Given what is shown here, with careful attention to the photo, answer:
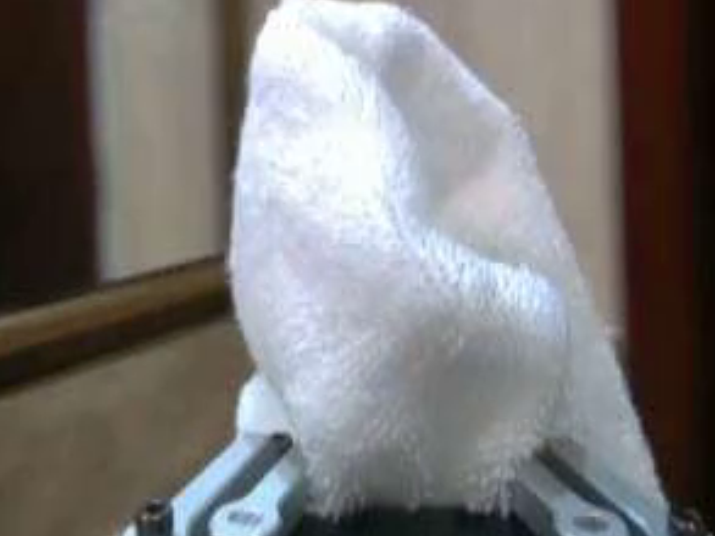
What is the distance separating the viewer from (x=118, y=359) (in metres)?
0.729

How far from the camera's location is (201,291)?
0.797m

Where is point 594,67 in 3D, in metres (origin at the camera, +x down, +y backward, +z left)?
(-0.143, -0.739, -0.223)

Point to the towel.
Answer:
(403, 269)

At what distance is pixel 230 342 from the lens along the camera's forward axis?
0.839 m

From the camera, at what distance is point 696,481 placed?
716mm

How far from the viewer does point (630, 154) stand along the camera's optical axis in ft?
2.312

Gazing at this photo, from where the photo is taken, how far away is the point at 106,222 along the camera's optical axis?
1.111 metres

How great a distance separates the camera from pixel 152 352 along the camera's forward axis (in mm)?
759

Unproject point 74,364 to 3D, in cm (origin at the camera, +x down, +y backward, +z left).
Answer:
(6.1, -69.2, 24.4)

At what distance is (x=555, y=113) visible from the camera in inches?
30.00
